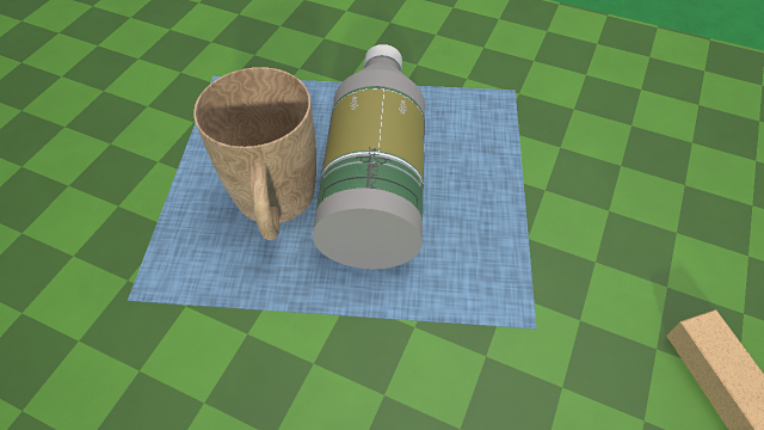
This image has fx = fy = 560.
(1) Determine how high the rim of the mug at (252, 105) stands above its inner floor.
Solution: 8 cm
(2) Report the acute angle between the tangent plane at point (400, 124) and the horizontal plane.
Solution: 30°
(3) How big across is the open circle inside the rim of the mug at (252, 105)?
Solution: 7 cm
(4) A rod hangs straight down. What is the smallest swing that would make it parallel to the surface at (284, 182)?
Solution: 3°
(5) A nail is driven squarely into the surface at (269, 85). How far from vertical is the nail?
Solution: 89°
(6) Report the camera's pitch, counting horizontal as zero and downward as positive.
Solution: 54°
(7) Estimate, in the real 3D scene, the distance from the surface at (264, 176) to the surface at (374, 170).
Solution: 7 cm
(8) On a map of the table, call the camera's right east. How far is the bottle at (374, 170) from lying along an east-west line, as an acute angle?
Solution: 86°
